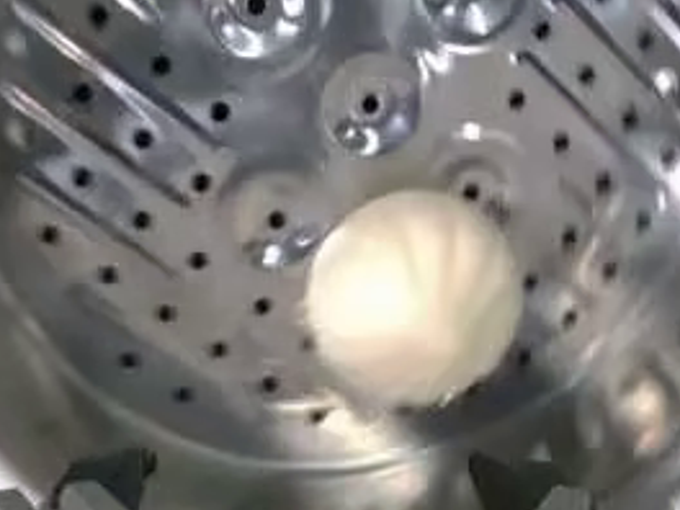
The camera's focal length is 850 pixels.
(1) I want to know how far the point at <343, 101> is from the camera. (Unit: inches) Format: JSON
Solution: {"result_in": 11.6}
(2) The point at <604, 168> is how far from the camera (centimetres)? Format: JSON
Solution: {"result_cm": 32.4}
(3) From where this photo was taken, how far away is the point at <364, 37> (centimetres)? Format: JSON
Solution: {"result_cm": 28.8}
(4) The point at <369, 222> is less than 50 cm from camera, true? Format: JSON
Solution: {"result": true}
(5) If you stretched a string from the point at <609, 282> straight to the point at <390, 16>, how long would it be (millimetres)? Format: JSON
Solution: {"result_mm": 136}
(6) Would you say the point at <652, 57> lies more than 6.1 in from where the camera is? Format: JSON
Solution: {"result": true}
